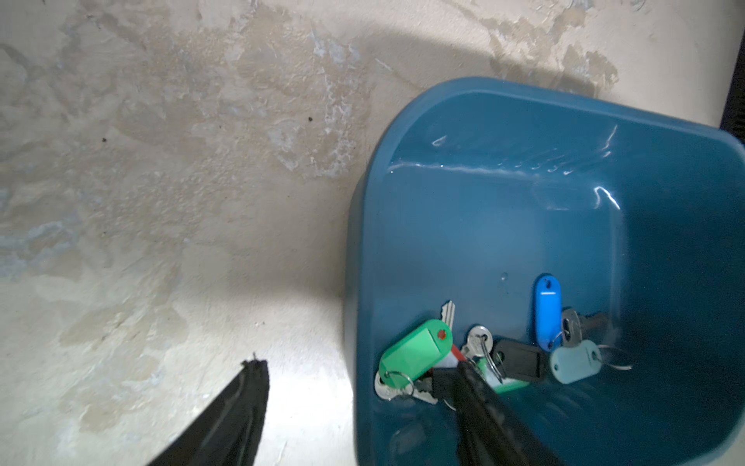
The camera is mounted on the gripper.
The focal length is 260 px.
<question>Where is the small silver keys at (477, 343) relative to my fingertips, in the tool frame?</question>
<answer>Right: 7.4 cm / down: 4.9 cm / forward: 5.4 cm.</answer>
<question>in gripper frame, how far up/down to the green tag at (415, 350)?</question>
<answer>Down: 3.9 cm.</answer>
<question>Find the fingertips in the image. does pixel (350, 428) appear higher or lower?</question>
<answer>Lower.</answer>
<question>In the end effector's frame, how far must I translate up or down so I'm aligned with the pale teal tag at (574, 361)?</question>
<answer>Down: 7.4 cm.</answer>
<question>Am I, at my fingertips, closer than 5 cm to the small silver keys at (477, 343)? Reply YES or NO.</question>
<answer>NO.</answer>
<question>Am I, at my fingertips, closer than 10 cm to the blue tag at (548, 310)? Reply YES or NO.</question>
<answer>NO.</answer>
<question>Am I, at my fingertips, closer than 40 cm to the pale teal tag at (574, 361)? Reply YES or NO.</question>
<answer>YES.</answer>
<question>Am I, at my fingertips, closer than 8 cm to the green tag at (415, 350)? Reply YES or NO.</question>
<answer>YES.</answer>
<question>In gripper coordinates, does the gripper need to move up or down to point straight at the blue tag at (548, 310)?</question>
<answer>Down.</answer>
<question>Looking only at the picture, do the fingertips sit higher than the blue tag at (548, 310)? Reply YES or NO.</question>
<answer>NO.</answer>
